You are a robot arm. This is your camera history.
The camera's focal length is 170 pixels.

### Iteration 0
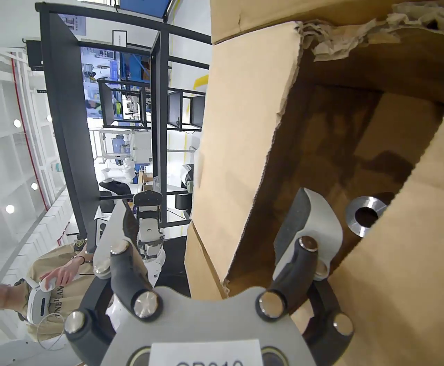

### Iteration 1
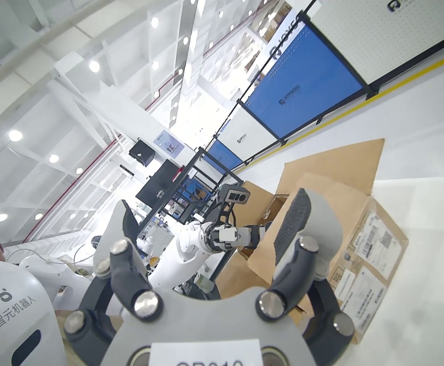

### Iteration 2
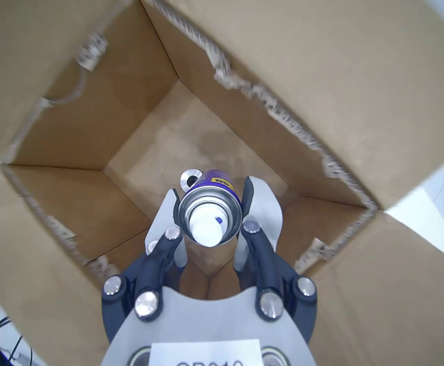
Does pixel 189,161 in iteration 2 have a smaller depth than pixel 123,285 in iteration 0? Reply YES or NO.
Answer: NO
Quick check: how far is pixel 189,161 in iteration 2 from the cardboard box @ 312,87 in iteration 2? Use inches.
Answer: 8.5
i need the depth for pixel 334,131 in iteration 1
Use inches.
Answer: 78.5
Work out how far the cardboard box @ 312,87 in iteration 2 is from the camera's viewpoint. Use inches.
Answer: 4.8
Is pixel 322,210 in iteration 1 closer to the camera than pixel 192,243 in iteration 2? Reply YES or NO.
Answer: YES
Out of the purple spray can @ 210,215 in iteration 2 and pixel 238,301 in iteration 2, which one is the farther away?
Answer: purple spray can @ 210,215 in iteration 2
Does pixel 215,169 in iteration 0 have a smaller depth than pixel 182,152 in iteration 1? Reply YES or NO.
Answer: YES
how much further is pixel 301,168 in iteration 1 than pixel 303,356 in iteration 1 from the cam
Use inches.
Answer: 17.2
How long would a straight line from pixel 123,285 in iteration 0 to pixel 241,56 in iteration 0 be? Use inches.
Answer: 6.1
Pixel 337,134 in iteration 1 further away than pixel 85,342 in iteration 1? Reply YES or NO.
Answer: YES
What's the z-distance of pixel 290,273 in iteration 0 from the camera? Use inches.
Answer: 2.6
